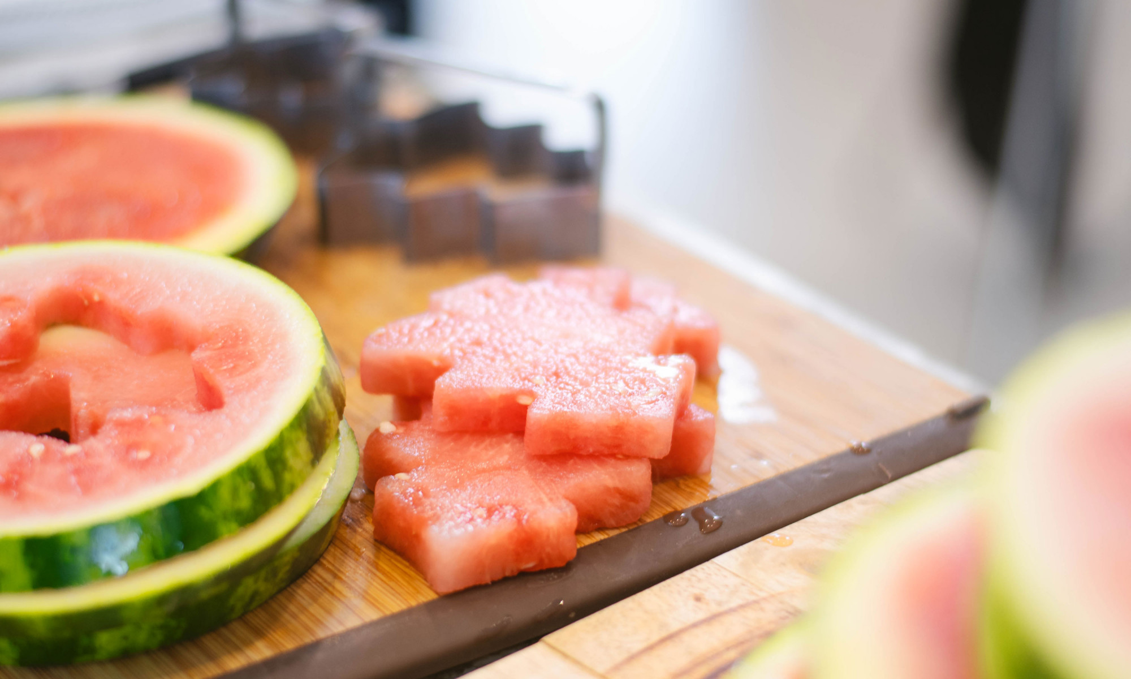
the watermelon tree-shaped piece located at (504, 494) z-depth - 33.9 cm
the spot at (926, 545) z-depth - 23.9 cm
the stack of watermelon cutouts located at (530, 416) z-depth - 34.5 cm
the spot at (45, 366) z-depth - 34.1 cm
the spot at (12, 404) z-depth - 33.0 cm
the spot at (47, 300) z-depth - 35.3 cm
